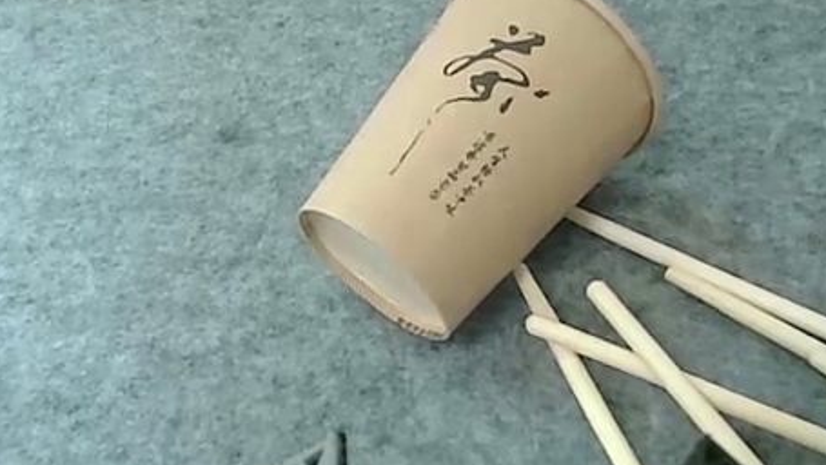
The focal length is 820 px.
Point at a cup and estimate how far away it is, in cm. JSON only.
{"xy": [483, 144], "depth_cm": 18.9}
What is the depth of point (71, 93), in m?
0.306
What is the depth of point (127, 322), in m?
0.244
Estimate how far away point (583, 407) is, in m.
0.205
